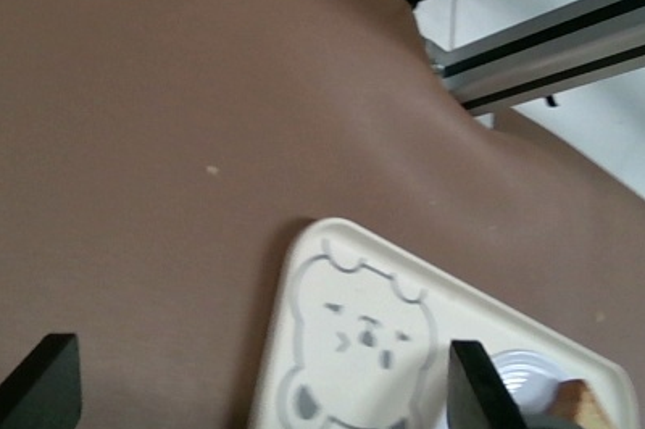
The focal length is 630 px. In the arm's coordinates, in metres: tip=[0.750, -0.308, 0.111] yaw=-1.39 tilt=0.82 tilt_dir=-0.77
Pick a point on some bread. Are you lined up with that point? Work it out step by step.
Bread: pixel (578, 405)
Spot straight below the gripper: (90, 374)
Gap right in the image ~ 0.278 m
Gap up in the image ~ -0.022 m
Image right, in the arm's axes = (cos(yaw), sin(yaw)) = (cos(-1.39), sin(-1.39)) = (0.180, -0.984)
Image up, in the arm's axes = (-sin(yaw), cos(yaw)) = (0.984, 0.180)
Move = gap right * image right + gap up * image up = 0.278 * (0.180, -0.984) + (-0.022) * (0.984, 0.180) = (0.028, -0.278) m
Target = tip + move = (0.750, -0.308) + (0.028, -0.278) = (0.778, -0.586) m
Distance to move = sqrt(0.028**2 + (-0.278)**2) = 0.279 m
Lined up (within 0.02 m)? 0.279 >= 0.02, so no
